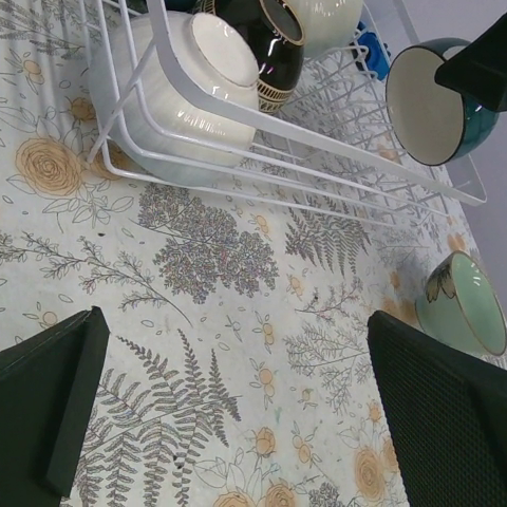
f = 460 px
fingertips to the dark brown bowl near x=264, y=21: 10.9 in
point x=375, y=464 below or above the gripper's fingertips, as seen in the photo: Below
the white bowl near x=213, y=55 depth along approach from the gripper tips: 7.0 in
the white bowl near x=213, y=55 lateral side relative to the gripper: Left
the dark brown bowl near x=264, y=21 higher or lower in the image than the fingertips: Higher
